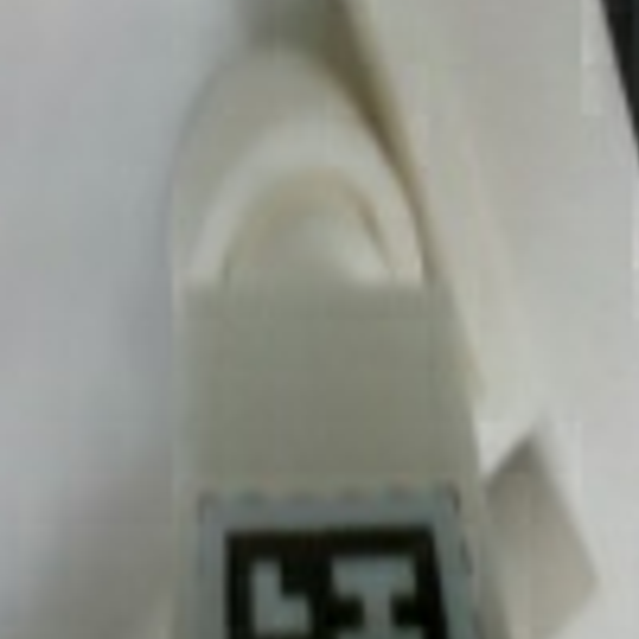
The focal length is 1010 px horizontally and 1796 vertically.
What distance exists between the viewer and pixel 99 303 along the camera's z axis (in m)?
0.15

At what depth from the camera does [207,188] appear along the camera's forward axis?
144 millimetres

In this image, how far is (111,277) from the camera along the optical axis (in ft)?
0.50

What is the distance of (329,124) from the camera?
14.2 cm

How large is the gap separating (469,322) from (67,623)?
0.07 metres

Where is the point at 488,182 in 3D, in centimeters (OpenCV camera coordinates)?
(2.2, -1.0, 13.4)

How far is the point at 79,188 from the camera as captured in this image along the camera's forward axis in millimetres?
148

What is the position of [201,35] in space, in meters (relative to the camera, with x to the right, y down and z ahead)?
(-0.017, -0.024, 0.147)

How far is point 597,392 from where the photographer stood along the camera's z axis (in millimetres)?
144

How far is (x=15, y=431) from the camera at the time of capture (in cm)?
15.4

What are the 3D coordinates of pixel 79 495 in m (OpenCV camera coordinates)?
(-0.038, 0.016, 0.158)

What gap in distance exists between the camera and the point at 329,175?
0.14 meters

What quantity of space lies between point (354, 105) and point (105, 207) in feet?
0.13

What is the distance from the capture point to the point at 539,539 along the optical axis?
0.15 metres

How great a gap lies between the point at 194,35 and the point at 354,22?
0.02m

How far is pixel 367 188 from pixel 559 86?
0.03m

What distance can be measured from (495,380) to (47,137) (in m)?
0.07
